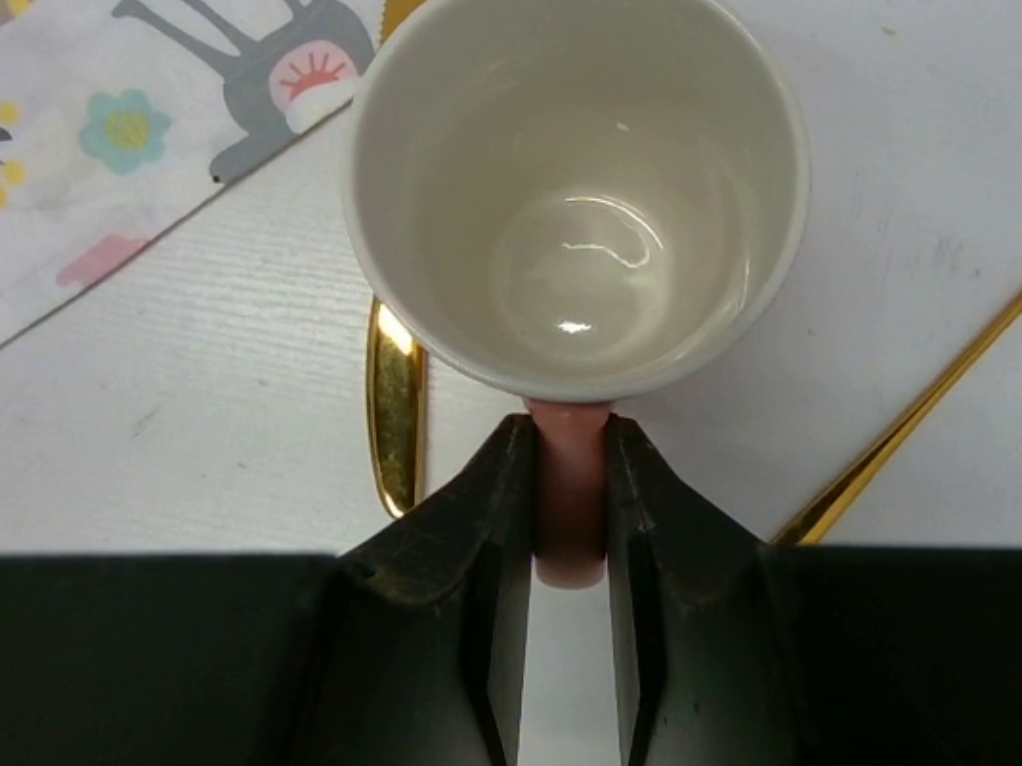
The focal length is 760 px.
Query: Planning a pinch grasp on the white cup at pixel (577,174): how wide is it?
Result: 0.075 metres
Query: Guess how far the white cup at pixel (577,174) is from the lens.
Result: 0.174 metres
